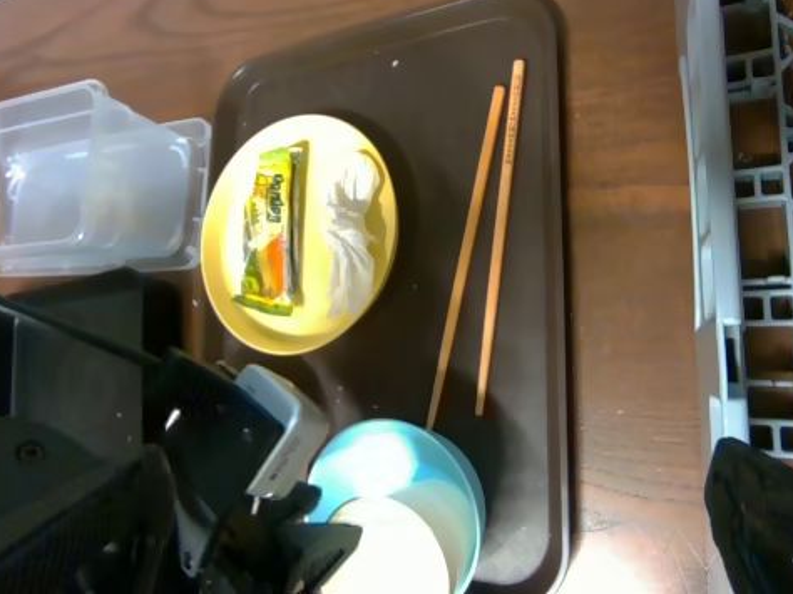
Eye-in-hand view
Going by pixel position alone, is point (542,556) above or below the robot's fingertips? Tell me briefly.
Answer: Point (542,556) appears below the robot's fingertips in the frame.
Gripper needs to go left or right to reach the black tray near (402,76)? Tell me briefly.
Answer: Easy: left.
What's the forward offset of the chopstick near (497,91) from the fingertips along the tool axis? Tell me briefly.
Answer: 32cm in the pointing direction.
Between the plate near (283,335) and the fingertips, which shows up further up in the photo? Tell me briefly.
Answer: The plate near (283,335) is further up in the photo.
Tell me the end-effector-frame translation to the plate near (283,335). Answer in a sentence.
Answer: Move the gripper 11cm left, 13cm down and 30cm forward.
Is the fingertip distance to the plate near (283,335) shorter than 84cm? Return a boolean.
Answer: True
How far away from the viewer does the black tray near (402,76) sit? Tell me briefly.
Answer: Somewhere near 41cm.
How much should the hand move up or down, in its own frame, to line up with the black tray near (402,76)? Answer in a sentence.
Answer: Shift 5cm up.
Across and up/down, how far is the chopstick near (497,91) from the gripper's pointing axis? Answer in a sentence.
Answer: The gripper should go 4cm right and 4cm up.
